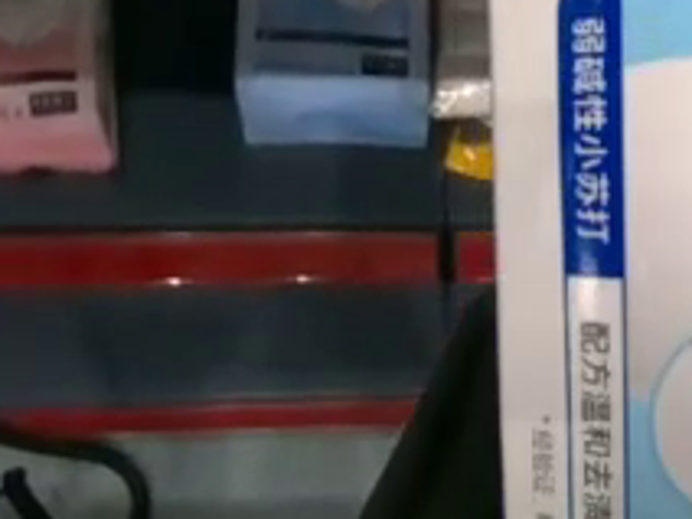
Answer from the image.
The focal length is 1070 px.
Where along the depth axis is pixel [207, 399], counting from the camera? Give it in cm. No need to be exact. around 115 cm
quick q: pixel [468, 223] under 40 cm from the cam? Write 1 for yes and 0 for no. 0
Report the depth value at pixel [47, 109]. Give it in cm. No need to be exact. around 73 cm
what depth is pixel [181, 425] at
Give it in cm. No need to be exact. around 118 cm
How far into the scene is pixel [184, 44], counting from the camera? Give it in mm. around 770 mm
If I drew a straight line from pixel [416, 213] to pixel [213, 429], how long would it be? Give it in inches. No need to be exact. around 21 in
